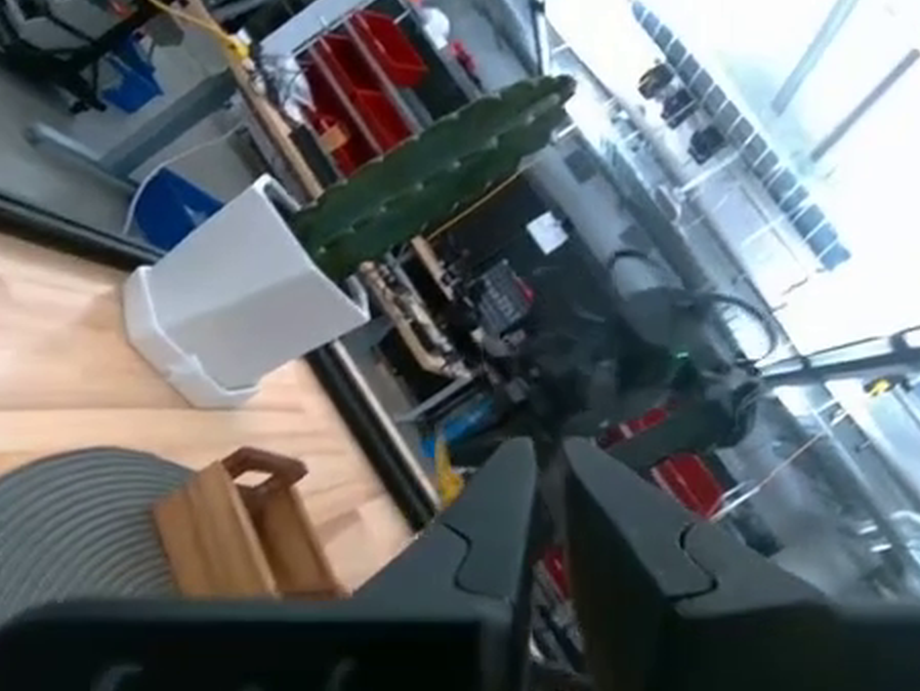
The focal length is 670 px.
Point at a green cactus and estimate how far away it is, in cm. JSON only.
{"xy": [457, 158], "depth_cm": 48.0}
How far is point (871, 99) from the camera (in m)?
3.441
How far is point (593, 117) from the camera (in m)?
5.100
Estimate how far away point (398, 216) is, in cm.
49.5
